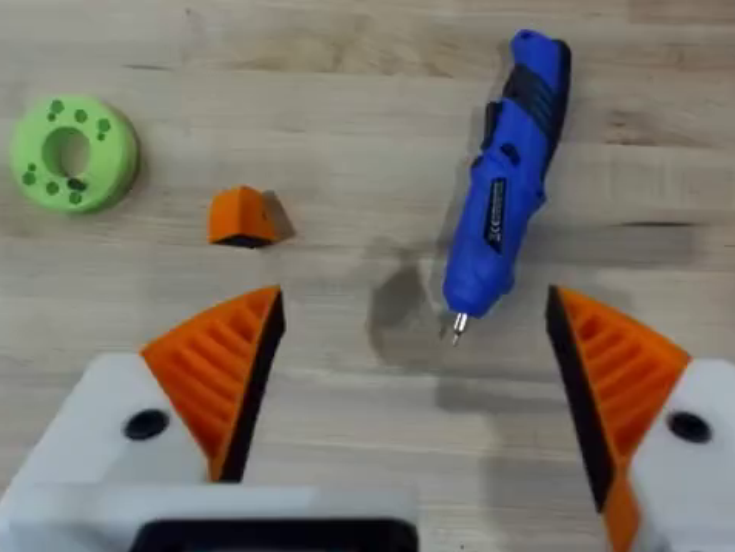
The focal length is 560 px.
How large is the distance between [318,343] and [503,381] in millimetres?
144

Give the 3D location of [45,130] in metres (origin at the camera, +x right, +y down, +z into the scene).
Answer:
(-0.238, -0.108, 0.436)

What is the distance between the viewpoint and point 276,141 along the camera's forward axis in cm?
43.7

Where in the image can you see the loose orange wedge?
(244, 218)

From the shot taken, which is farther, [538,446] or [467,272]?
[538,446]

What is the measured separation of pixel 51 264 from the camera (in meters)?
0.459

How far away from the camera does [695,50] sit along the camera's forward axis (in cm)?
40.1

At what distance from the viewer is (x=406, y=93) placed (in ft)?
1.396

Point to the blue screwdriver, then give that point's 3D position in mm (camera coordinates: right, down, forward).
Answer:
(504,168), at (94, -74, 379)

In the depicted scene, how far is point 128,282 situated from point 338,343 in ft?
0.556

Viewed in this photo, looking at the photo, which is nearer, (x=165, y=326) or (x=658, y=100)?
(x=658, y=100)

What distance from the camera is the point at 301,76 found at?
434mm

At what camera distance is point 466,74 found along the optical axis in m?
0.420

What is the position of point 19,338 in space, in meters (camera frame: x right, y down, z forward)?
(-0.271, 0.049, 0.463)

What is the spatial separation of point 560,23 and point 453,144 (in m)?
0.120

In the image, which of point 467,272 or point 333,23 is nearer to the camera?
point 467,272

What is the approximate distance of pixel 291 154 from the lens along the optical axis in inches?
17.17

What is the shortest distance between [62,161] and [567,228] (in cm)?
39.1

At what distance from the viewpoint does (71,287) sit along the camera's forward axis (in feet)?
1.500
